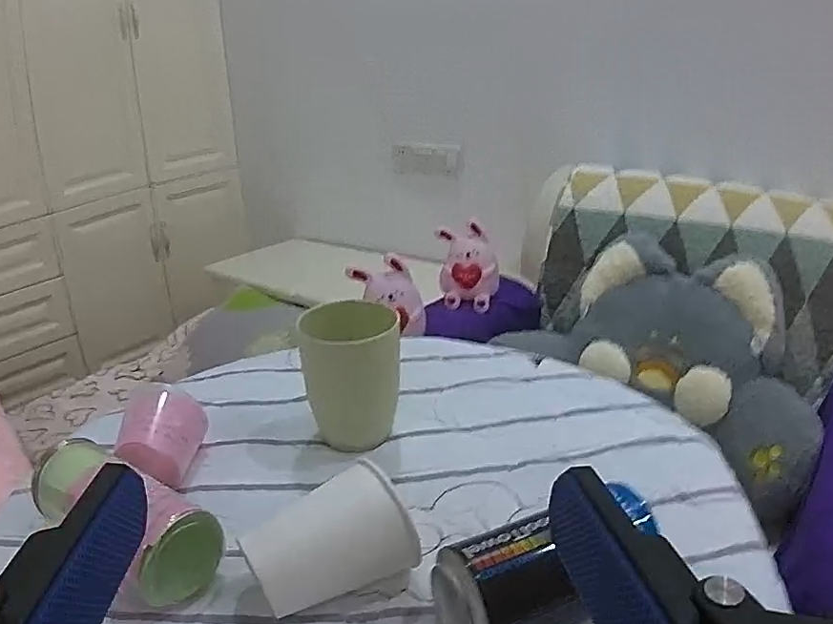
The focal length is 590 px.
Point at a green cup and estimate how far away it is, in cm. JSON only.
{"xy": [352, 355], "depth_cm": 41.8}
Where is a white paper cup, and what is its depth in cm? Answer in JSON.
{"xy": [346, 536], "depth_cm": 29.5}
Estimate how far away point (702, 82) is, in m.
0.966
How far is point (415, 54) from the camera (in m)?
1.497
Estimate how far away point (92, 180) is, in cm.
191.9
